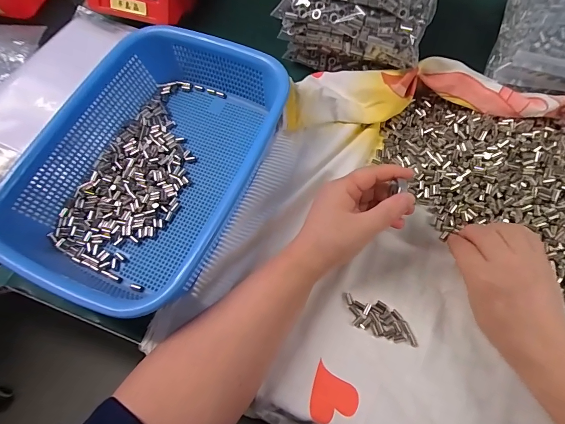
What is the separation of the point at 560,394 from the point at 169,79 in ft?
1.644

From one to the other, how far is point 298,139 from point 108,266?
0.243m

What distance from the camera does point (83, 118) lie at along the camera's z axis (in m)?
0.376

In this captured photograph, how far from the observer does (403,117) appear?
40.1 centimetres

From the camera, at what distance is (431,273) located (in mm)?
345

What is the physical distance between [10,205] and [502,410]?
47.9 cm

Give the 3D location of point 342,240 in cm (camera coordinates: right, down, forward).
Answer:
(5.3, 2.4, 30.2)

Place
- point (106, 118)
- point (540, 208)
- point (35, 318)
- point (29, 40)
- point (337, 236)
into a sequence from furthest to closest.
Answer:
point (35, 318)
point (29, 40)
point (106, 118)
point (540, 208)
point (337, 236)

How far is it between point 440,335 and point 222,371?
0.655 feet

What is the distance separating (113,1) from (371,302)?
491 millimetres

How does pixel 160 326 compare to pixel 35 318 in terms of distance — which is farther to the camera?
pixel 35 318

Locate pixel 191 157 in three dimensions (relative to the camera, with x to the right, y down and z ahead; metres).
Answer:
(-0.103, -0.063, 0.404)

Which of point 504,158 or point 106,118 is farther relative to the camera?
point 106,118

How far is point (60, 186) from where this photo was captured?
37.9 cm

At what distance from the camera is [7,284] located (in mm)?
369

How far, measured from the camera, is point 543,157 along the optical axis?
1.110 feet

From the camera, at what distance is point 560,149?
1.126 feet

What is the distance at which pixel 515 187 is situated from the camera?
0.342 metres

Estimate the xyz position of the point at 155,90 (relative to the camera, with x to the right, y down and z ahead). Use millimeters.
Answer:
(-158, -154, 443)

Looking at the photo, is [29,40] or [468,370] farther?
[29,40]

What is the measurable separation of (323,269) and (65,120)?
11.60 inches

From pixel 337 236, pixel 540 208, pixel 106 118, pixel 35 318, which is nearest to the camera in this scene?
pixel 337 236

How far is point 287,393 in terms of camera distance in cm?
31.7
